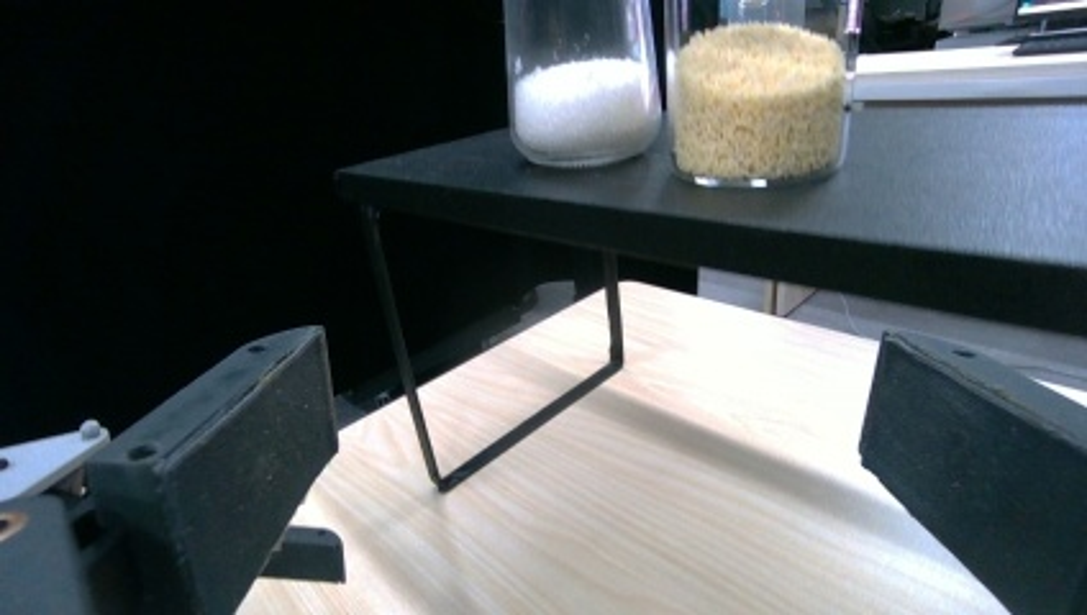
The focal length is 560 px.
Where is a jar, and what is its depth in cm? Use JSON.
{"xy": [760, 57], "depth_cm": 16.6}
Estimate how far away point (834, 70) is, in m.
0.168
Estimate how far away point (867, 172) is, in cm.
18.2
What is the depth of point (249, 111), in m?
1.040
